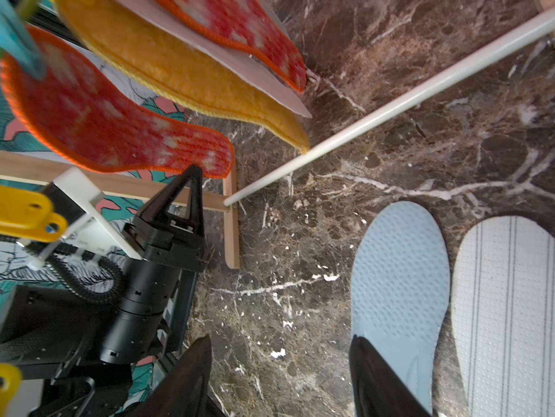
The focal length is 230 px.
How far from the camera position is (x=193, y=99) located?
182 millimetres

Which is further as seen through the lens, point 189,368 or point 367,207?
point 367,207

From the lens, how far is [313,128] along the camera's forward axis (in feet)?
1.058

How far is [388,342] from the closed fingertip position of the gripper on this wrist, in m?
0.168

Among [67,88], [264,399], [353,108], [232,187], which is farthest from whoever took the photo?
[232,187]

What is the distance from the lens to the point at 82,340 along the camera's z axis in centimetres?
20.5

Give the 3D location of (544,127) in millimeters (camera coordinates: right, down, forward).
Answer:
(186, -53, 163)

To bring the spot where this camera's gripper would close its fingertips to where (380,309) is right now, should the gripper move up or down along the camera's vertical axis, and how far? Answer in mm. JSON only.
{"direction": "down", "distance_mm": 38}

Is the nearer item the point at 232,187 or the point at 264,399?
the point at 264,399

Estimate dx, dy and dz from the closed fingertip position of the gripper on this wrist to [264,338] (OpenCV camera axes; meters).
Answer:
(-0.020, 0.127, 0.248)

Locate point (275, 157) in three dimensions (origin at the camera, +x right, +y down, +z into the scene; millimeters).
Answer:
(-2, -75, 372)

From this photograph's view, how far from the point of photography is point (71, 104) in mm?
154

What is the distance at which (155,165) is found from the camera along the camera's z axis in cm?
23.7

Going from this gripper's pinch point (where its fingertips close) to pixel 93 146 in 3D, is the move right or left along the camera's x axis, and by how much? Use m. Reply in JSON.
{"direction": "left", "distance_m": 0.135}

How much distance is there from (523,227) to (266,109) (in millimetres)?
220

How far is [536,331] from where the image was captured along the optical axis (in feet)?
0.498

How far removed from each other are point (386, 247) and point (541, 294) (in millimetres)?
102

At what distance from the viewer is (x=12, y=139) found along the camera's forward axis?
0.511 meters

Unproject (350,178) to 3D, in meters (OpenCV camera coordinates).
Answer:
(0.084, -0.032, 0.270)

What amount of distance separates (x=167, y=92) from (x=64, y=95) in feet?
0.199

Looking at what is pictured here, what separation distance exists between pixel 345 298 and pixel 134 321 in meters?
0.220

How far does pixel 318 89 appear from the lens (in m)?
0.323

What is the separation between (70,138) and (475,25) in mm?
324

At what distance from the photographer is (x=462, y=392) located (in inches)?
6.87

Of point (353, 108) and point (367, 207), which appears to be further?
point (353, 108)

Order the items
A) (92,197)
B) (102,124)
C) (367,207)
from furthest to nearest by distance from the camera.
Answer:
(367,207) → (92,197) → (102,124)

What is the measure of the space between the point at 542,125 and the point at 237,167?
0.393 metres
